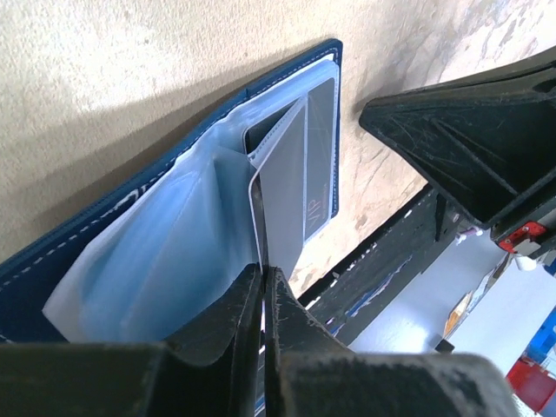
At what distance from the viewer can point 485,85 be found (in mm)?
156

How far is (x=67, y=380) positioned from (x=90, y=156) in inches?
3.89

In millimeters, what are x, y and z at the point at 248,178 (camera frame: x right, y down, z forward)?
(-9, -9, 118)

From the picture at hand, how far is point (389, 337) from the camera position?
0.444m

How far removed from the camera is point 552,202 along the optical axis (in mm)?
144

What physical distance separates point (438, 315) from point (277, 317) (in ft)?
1.890

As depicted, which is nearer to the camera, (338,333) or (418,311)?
(338,333)

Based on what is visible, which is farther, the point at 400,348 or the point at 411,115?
the point at 400,348

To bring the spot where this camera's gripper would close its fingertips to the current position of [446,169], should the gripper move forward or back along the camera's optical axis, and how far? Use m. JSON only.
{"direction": "forward", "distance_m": 0.030}

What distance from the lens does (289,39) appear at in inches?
5.72

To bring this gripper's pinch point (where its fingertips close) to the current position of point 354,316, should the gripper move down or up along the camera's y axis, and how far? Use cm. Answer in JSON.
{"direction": "down", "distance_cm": 6.9}

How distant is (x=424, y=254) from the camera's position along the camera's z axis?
0.377 metres

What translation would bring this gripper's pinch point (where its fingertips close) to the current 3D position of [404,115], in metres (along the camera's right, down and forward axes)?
(0.065, -0.070, 0.027)

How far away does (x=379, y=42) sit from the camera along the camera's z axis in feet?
0.598

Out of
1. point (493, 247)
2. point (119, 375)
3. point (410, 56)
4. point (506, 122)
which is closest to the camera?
point (119, 375)

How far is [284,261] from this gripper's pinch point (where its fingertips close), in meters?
0.015

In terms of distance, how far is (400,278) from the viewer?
36.0 cm

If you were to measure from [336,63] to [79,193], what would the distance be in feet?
0.370

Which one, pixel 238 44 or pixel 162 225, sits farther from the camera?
pixel 238 44

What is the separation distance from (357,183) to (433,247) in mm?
198

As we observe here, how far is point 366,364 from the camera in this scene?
0.106 ft

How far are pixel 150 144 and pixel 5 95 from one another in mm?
42

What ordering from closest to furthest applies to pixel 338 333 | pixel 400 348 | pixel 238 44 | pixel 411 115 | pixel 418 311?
pixel 238 44 < pixel 411 115 < pixel 338 333 < pixel 418 311 < pixel 400 348

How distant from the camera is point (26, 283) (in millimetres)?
97

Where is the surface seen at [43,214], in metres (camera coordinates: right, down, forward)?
(-0.072, 0.002, 0.115)

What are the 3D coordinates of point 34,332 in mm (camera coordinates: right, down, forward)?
(-66, 34, 102)
